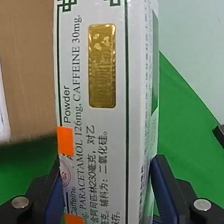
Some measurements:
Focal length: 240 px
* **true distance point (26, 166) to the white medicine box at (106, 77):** 185 mm
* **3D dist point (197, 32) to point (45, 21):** 482 mm
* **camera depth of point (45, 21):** 330 mm
